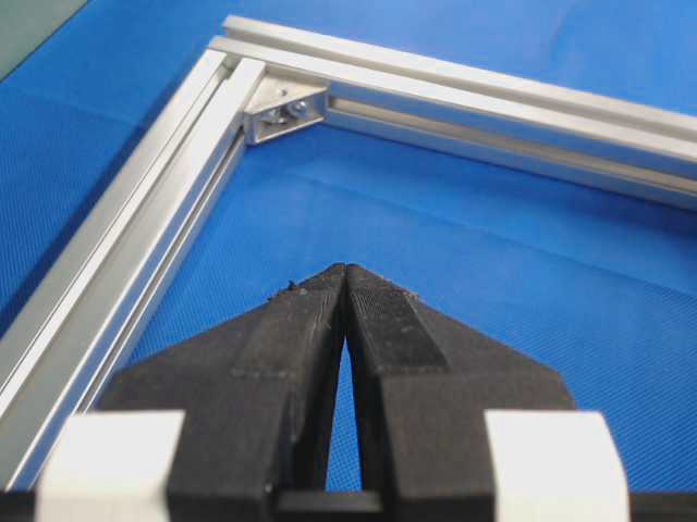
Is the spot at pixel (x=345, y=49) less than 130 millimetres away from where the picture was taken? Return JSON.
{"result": false}
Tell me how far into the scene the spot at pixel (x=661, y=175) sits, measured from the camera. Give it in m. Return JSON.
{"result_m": 0.298}
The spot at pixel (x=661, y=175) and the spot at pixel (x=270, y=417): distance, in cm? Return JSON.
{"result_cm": 27.8}
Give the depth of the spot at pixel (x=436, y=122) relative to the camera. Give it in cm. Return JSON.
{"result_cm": 31.2}
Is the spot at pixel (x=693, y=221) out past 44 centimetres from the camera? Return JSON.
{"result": false}
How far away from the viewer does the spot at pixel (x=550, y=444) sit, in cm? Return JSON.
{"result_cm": 6.4}
